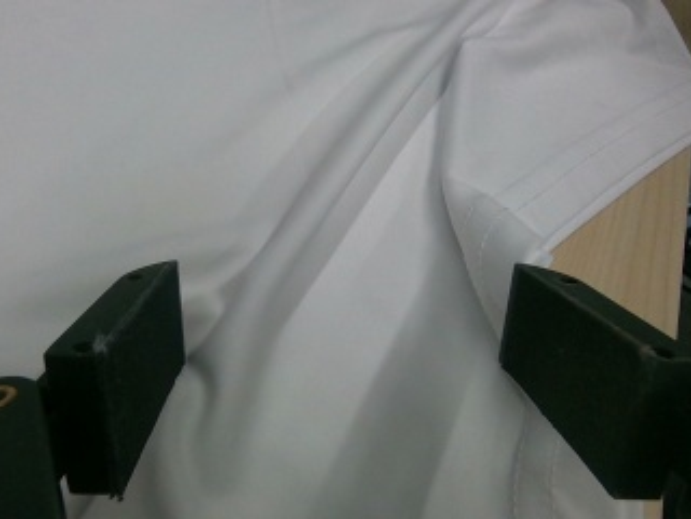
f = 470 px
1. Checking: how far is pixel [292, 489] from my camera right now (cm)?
9.8 centimeters
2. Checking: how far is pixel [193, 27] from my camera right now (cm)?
15.0 centimeters
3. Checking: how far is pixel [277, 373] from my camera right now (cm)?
10.9 centimeters
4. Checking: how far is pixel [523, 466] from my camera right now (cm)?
11.9 centimeters
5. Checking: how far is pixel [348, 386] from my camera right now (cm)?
11.3 centimeters
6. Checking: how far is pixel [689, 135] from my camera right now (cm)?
21.4 centimeters
